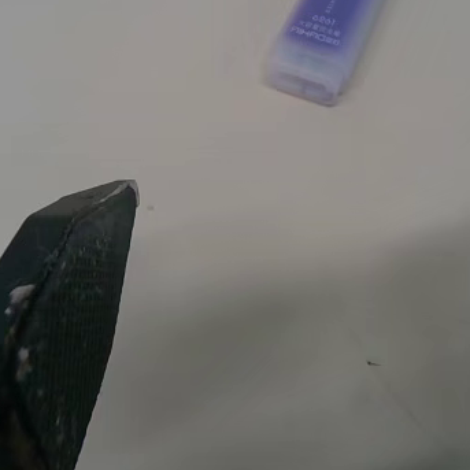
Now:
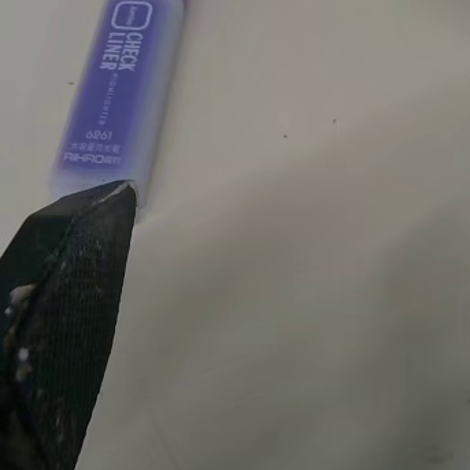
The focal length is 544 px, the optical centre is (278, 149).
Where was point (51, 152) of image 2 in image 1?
[268, 33]
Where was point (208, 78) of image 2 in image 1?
[415, 9]
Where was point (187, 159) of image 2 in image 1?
[386, 67]
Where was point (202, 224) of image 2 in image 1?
[391, 120]
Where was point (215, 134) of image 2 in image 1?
[414, 54]
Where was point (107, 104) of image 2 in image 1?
out of view
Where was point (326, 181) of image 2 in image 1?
out of view
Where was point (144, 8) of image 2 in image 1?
out of view
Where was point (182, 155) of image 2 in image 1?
[382, 63]
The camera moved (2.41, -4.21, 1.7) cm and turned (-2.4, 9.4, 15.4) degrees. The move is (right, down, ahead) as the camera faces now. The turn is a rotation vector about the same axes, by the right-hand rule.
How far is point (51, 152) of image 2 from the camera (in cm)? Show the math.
Match in image 1: (268, 33)
Lens distortion: small
With the camera's turn undone = (268, 33) rotated by (2.4, -9.4, -15.4) degrees = (143, 26)
Disparity in y = 26 - 152 = -126 px
Pixels from centre = 26 - 149 = -123 px
Depth = (focal length × move down - pixels from centre × move ahead) / disparity = (544 × (-4.21) - (-123) × 1.7) / (-126) = (-2290.24 - (-209.1)) / (-126) = -2081.14 / (-126) = 16.5 cm
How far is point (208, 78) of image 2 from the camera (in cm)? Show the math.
Match in image 1: (415, 9)
Lens distortion: small
With the camera's turn undone = (415, 9) rotated by (2.4, -9.4, -15.4) degrees = (281, -31)
Disparity in y = -31 - 78 = -109 px
Pixels from centre = -31 - 149 = -180 px
Depth = (focal length × move down - pixels from centre × move ahead) / disparity = (544 × (-4.21) - (-180) × 1.7) / (-109) = (-2290.24 - (-306)) / (-109) = -1984.24 / (-109) = 18.2 cm
